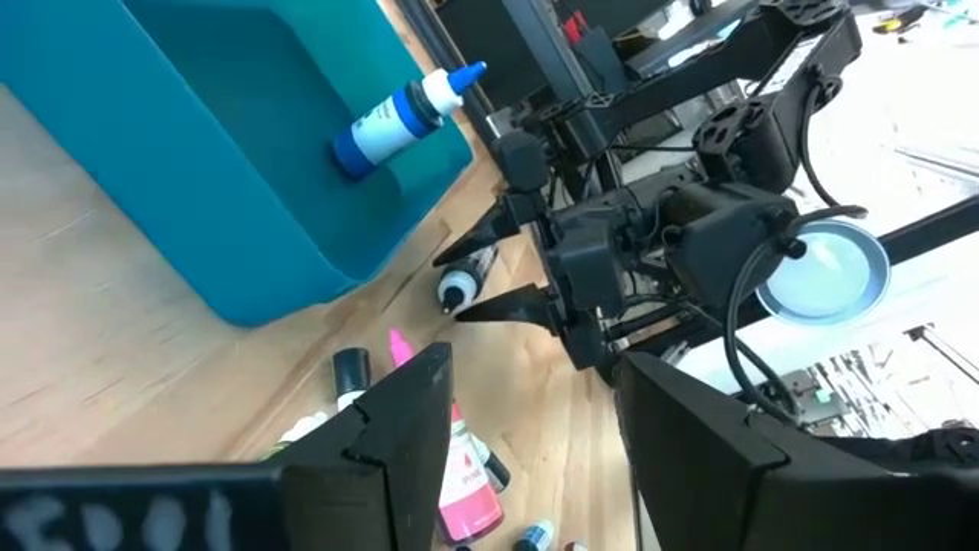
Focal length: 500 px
Before grasping the teal bin at [216, 144], should you move the gripper right? Answer: no
tcp to the teal bin at [216, 144] along the approach axis, how far
(Unit: inches) Answer: about 2.8 inches
